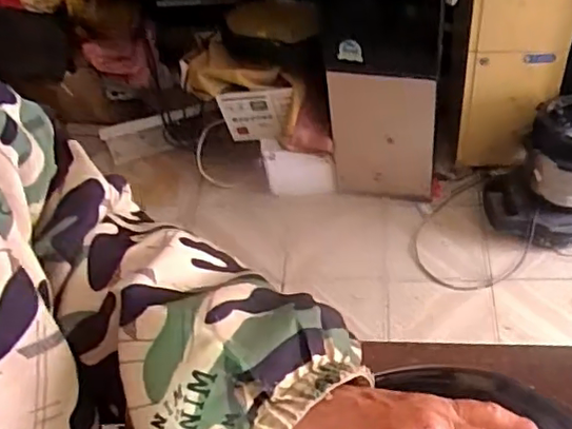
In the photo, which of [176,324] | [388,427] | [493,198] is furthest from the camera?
[493,198]

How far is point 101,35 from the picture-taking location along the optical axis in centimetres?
217.9

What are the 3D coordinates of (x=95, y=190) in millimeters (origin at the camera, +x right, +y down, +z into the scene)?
(-105, -12, 397)

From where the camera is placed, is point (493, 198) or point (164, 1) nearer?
point (493, 198)

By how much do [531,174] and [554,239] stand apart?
23.5 cm

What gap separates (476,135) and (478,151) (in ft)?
0.188

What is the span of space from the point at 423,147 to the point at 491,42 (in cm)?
32.8

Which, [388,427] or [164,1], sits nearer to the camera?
[388,427]

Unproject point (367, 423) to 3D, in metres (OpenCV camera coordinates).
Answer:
(0.038, 0.096, 0.276)

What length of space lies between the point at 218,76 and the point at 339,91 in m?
0.343

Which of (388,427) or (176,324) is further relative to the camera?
(176,324)

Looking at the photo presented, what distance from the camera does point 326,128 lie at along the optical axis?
5.855 feet

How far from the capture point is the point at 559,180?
5.097ft

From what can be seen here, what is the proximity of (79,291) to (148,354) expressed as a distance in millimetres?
69

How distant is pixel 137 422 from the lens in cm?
31.4

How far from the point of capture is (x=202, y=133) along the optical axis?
2167mm

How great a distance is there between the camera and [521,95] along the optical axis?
1737 millimetres

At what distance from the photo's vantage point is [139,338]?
1.061 feet

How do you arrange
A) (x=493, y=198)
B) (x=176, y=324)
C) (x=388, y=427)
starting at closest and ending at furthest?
(x=388, y=427) < (x=176, y=324) < (x=493, y=198)

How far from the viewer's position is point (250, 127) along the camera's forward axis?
1.894m

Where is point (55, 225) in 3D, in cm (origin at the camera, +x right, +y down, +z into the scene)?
(-12.0, 0.8, 37.3)

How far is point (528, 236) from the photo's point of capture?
173.6 cm

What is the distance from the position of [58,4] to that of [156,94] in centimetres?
39.0
